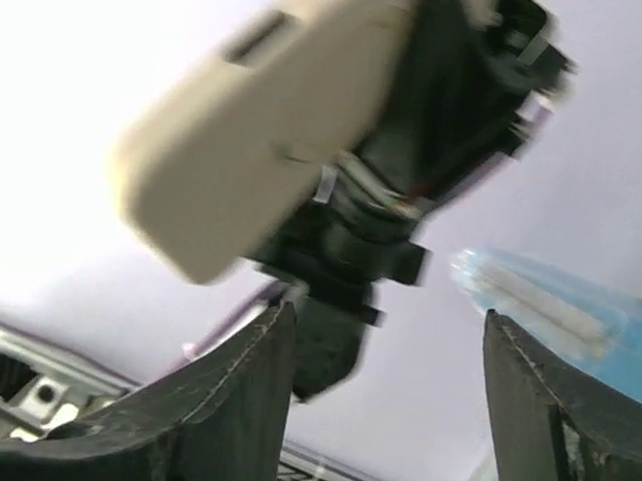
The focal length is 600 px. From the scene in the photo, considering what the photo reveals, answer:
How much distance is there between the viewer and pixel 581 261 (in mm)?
674

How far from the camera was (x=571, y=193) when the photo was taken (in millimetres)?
647

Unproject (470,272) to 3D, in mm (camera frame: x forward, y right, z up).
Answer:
(520, 134, -28)

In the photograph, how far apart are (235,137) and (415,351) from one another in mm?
648

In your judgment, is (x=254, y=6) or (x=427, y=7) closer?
(x=427, y=7)

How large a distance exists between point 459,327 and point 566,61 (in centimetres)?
48.1

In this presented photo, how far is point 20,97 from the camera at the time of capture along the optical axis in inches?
28.70

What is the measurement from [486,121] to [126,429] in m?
0.210

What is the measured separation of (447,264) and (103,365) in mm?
491

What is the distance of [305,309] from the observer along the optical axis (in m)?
0.352

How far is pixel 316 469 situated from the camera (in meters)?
0.829

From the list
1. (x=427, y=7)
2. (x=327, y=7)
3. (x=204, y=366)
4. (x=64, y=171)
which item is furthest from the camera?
(x=64, y=171)

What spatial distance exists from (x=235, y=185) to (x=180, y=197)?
1.8cm

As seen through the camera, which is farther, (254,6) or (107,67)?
(107,67)

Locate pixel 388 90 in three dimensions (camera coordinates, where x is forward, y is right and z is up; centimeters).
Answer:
(20.0, 2.3, 5.0)

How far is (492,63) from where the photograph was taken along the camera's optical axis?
0.752 ft

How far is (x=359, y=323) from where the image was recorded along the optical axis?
356 mm

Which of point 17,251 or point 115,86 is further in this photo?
point 17,251

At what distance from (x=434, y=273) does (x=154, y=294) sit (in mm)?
359

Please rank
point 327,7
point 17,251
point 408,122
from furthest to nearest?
point 17,251
point 408,122
point 327,7

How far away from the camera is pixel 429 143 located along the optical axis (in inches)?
8.72

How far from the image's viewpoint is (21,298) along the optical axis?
840 mm

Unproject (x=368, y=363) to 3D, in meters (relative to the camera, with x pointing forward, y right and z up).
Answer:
(0.777, 0.063, -0.161)
